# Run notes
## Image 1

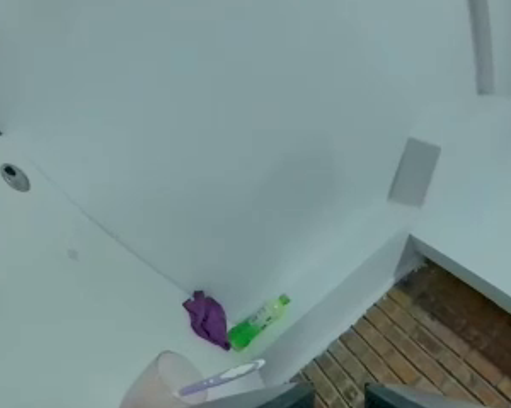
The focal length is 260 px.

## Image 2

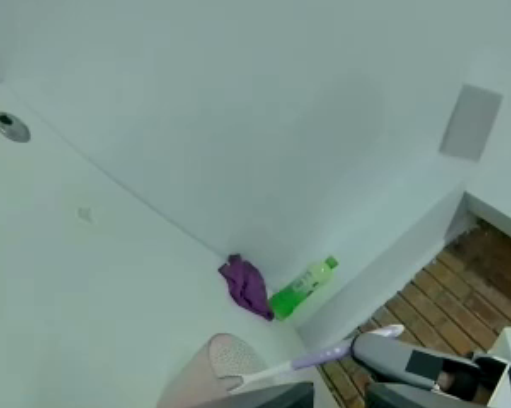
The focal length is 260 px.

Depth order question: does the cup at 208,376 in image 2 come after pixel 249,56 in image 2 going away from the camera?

No.

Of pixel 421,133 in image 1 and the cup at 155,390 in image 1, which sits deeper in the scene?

pixel 421,133 in image 1

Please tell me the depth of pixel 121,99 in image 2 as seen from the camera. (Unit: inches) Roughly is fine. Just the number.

17

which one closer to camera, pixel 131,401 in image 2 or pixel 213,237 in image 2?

pixel 131,401 in image 2

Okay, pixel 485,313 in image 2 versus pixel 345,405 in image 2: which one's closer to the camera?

pixel 485,313 in image 2

